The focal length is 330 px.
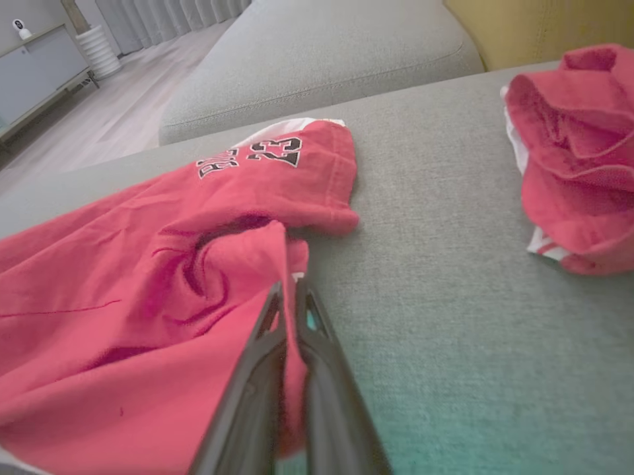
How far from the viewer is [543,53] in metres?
0.42

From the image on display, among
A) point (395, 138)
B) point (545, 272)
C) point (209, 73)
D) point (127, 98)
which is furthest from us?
point (127, 98)

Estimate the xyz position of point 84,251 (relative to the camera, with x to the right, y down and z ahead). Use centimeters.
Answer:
(-12.9, 0.7, 16.9)

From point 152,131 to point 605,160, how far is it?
5.748 ft

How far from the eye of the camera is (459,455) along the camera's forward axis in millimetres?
111

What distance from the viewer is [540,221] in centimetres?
14.5

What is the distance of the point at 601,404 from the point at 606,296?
0.04 m

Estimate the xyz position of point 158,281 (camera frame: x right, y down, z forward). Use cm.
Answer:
(-7.3, 2.0, 14.4)

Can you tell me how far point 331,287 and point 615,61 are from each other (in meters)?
0.16

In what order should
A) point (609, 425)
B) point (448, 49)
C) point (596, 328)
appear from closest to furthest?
point (609, 425) → point (596, 328) → point (448, 49)

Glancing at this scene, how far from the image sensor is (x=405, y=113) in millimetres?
287

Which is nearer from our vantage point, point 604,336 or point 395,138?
point 604,336

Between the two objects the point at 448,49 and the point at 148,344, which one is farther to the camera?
the point at 448,49

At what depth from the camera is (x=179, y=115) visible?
56.4cm

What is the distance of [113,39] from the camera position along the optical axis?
11.189ft

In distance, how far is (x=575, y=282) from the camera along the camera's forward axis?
0.14m

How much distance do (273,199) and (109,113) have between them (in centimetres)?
238.2

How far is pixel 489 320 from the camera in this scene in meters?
0.14

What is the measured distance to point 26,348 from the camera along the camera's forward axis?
145 millimetres

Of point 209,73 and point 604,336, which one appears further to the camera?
point 209,73

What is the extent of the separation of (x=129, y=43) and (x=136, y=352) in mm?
4396

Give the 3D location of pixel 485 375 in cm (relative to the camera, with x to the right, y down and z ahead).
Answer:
(6.5, 5.4, 12.7)

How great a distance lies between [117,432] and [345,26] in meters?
0.65
